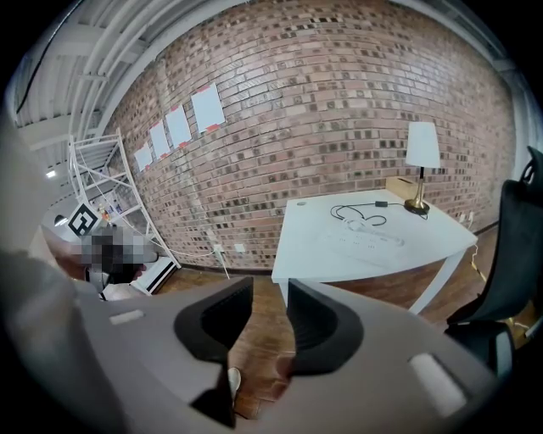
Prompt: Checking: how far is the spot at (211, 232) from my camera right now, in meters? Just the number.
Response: 1.118

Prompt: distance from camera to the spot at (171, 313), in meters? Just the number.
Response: 0.043

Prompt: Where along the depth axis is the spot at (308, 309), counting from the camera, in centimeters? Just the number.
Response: 7.8

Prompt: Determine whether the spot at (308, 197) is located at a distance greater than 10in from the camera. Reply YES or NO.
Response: YES

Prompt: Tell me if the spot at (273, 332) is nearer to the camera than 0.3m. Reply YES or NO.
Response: NO

